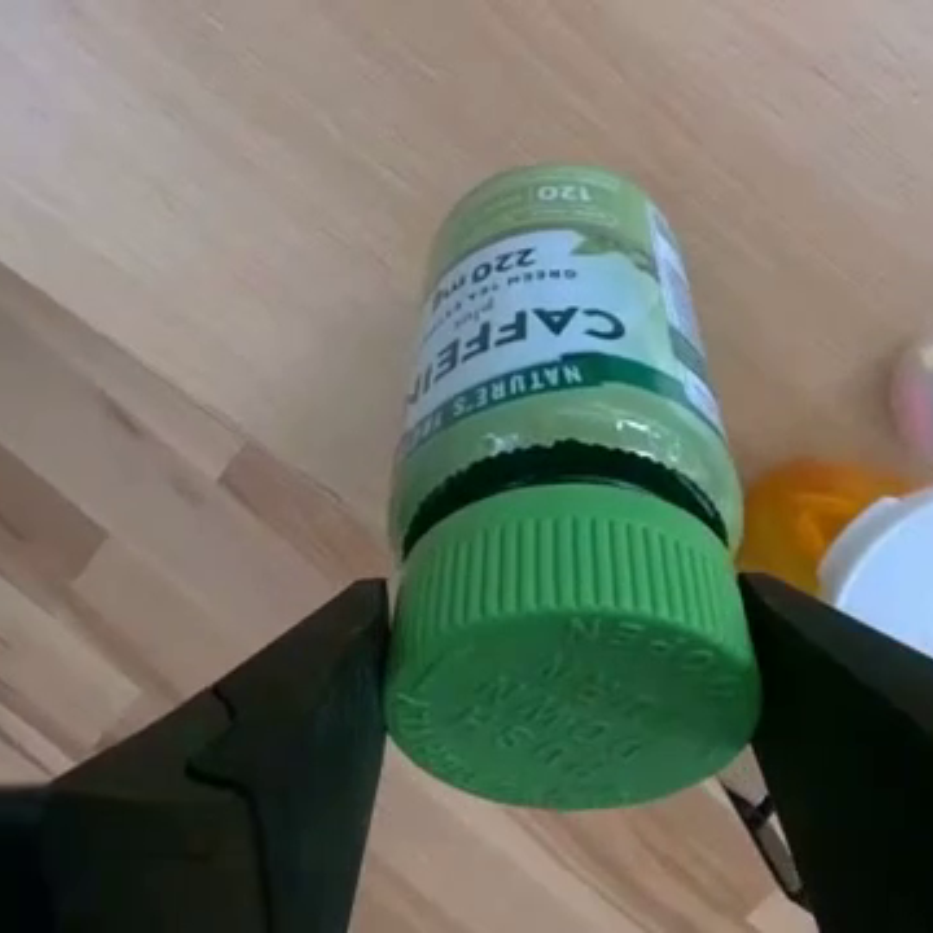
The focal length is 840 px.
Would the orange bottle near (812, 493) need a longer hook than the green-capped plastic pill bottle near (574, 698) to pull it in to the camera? yes
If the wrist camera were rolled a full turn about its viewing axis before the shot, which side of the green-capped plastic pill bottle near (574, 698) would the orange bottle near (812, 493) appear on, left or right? right
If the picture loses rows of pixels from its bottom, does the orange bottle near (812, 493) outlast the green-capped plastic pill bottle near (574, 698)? yes
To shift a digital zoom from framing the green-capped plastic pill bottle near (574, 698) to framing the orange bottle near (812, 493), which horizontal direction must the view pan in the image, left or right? right
